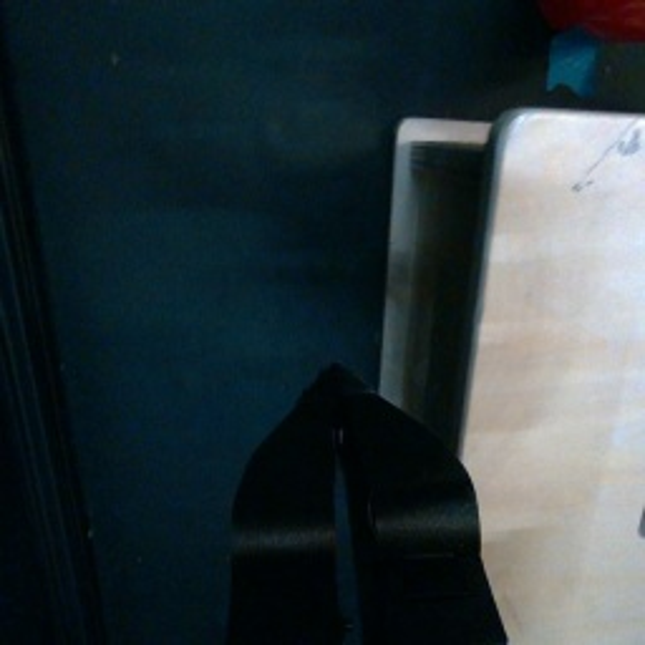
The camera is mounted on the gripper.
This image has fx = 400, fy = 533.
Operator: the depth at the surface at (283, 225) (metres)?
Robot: 0.206 meters
